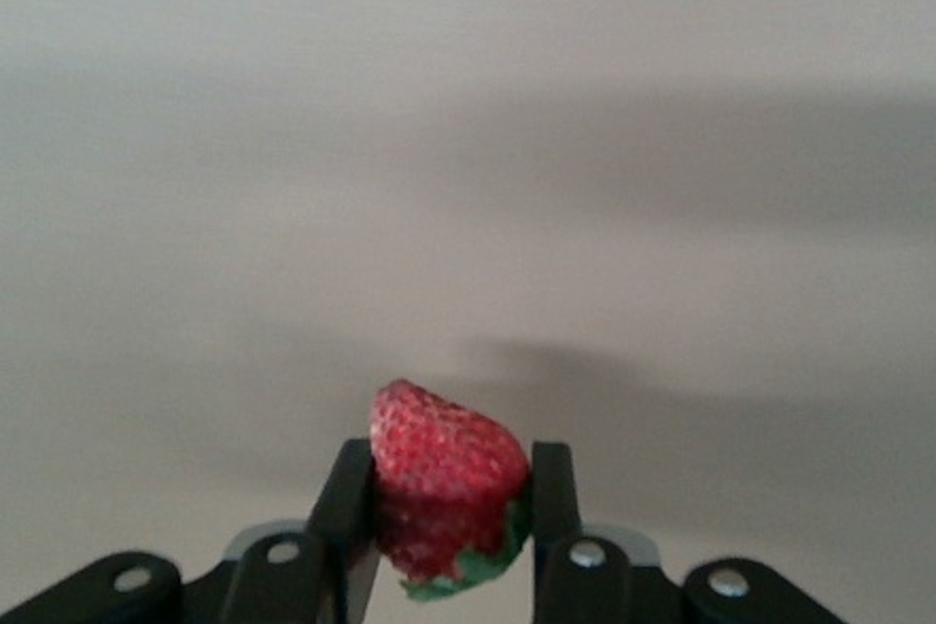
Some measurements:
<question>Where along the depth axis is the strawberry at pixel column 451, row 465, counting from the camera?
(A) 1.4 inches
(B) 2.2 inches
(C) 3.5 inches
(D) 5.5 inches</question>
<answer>D</answer>
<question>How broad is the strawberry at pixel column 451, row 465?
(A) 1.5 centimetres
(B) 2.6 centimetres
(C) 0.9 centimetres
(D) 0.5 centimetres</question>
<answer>B</answer>
